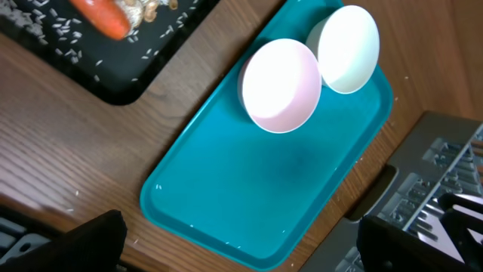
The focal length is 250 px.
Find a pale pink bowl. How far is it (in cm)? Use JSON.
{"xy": [281, 80], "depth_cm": 35.1}
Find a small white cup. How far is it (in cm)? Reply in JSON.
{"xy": [343, 41], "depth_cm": 37.4}
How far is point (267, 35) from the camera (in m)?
0.333
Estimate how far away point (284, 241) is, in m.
0.456
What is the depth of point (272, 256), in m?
0.451
